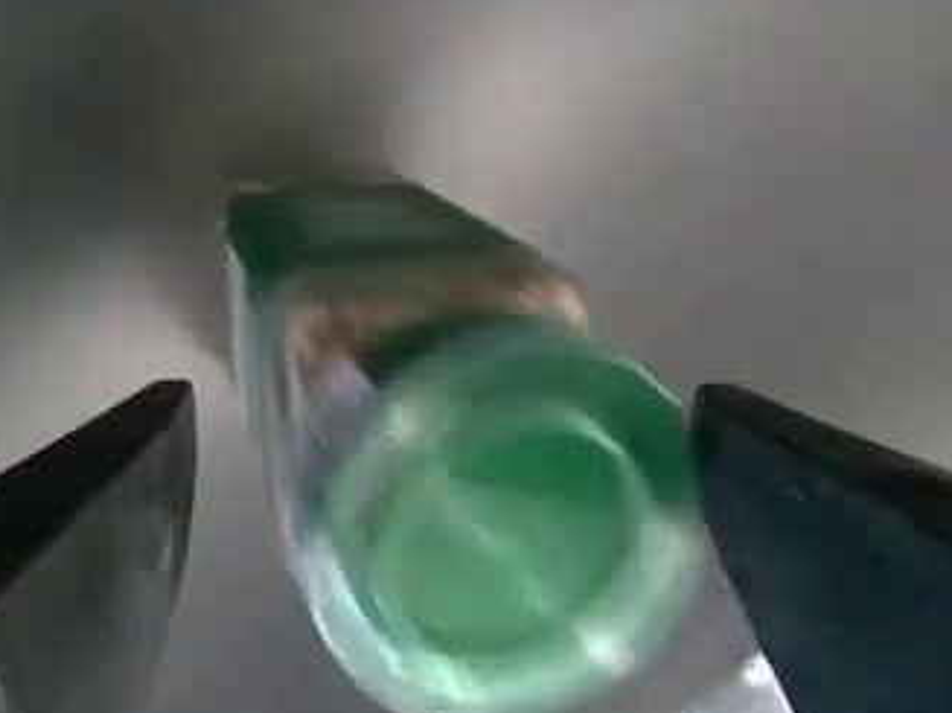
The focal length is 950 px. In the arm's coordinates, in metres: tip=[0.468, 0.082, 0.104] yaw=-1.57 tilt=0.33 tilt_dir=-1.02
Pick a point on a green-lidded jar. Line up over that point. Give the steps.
Green-lidded jar: pixel (461, 496)
Going straight down, the gripper lands at: (458, 422)
Error right in the picture ≈ -0.005 m
Error up in the picture ≈ -0.003 m
Picture right, in the arm's axes = (cos(yaw), sin(yaw)) = (cos(-1.57), sin(-1.57)) = (0.001, -1.000)
Picture up, in the arm's axes = (-sin(yaw), cos(yaw)) = (1.000, 0.001)
Move = error right × picture right + error up × picture up = -0.005 × (0.001, -1.000) + (-0.003) × (1.000, 0.001) = (-0.003, 0.005) m
Goal = tip + move = (0.468, 0.082) + (-0.003, 0.005) = (0.465, 0.087) m
Length of the move = √((-0.003)² + 0.005²) = 0.006 m
Lined up before the move (within 0.02 m)? 0.006 < 0.02, so yes
